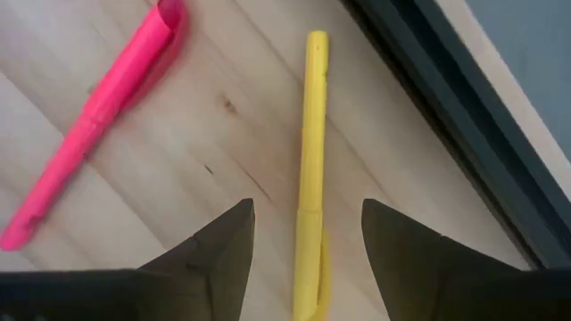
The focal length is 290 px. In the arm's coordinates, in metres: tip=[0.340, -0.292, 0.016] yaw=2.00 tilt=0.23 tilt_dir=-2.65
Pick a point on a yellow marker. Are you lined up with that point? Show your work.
Yellow marker: at (310, 160)
Going straight down, the gripper lands at: (307, 199)
Offset right in the picture: about 0.001 m
Offset up in the picture: about 0.017 m
Picture right, in the arm's axes = (cos(yaw), sin(yaw)) = (cos(2.00), sin(2.00)) = (-0.416, 0.909)
Picture up, in the arm's axes = (-sin(yaw), cos(yaw)) = (-0.909, -0.416)
Move = offset right * picture right + offset up * picture up = 0.001 * (-0.416, 0.909) + 0.017 * (-0.909, -0.416) = (-0.016, -0.006) m
Goal = tip + move = (0.340, -0.292) + (-0.016, -0.006) = (0.324, -0.298) m
Distance to move = sqrt((-0.016)^2 + (-0.006)^2) = 0.017 m
Lined up (within 0.02 m)? 0.017 < 0.02, so yes
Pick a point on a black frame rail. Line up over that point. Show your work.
Black frame rail: at (464, 106)
Going straight down, the gripper lands at: (307, 199)
Offset right in the picture: about 0.062 m
Offset up in the picture: about 0.041 m
Picture right, in the arm's axes = (cos(yaw), sin(yaw)) = (cos(2.00), sin(2.00)) = (-0.416, 0.909)
Picture up, in the arm's axes = (-sin(yaw), cos(yaw)) = (-0.909, -0.416)
Move = offset right * picture right + offset up * picture up = 0.062 * (-0.416, 0.909) + 0.041 * (-0.909, -0.416) = (-0.063, 0.039) m
Goal = tip + move = (0.340, -0.292) + (-0.063, 0.039) = (0.277, -0.253) m
Distance to move = sqrt((-0.063)^2 + 0.039^2) = 0.074 m
Lined up before the move (within 0.02 m)? 0.074 >= 0.02, so no
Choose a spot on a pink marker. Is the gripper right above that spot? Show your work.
Pink marker: at (99, 116)
Going straight down, the gripper lands at: (307, 199)
Offset right in the picture: about -0.088 m
Offset up in the picture: about 0.036 m
Picture right, in the arm's axes = (cos(yaw), sin(yaw)) = (cos(2.00), sin(2.00)) = (-0.416, 0.909)
Picture up, in the arm's axes = (-sin(yaw), cos(yaw)) = (-0.909, -0.416)
Move = offset right * picture right + offset up * picture up = -0.088 * (-0.416, 0.909) + 0.036 * (-0.909, -0.416) = (0.004, -0.095) m
Goal = tip + move = (0.340, -0.292) + (0.004, -0.095) = (0.344, -0.387) m
Distance to move = sqrt(0.004^2 + (-0.095)^2) = 0.095 m
Lined up (within 0.02 m)? 0.095 >= 0.02, so no
